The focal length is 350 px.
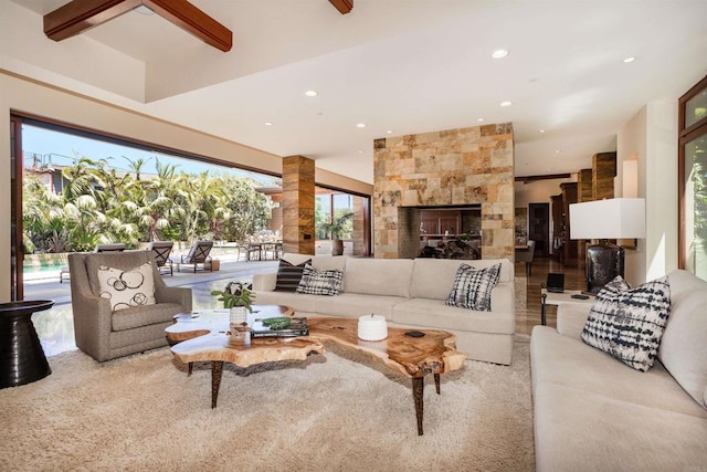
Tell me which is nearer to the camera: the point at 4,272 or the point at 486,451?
the point at 486,451

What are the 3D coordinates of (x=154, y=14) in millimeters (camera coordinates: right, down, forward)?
(-1921, -2129, 3418)

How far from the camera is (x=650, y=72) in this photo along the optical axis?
12.1ft

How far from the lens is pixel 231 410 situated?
84.0 inches

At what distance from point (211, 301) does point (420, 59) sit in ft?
14.6

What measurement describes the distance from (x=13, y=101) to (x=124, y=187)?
5.85 meters

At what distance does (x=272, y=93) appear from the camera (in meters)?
4.21

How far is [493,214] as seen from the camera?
222 inches

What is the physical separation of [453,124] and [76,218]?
7.85 m

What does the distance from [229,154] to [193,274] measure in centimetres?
382

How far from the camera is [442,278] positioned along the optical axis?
11.4ft

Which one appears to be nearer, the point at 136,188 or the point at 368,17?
the point at 368,17

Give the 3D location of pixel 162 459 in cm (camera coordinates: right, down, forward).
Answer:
(-90, 106, 168)

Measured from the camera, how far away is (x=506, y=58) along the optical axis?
337cm

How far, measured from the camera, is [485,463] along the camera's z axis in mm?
1633

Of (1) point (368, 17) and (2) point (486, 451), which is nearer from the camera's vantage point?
(2) point (486, 451)

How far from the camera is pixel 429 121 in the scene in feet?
17.5

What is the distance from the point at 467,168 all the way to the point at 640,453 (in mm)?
5104

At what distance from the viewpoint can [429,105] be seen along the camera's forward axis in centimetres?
468

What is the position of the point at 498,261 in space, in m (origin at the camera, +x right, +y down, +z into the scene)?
(1.36, 0.24, 3.31)

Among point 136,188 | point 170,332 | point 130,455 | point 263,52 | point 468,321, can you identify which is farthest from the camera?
point 136,188

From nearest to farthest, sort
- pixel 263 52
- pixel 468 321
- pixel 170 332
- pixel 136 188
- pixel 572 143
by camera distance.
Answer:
pixel 170 332
pixel 468 321
pixel 263 52
pixel 572 143
pixel 136 188

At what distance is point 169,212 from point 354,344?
10558 mm
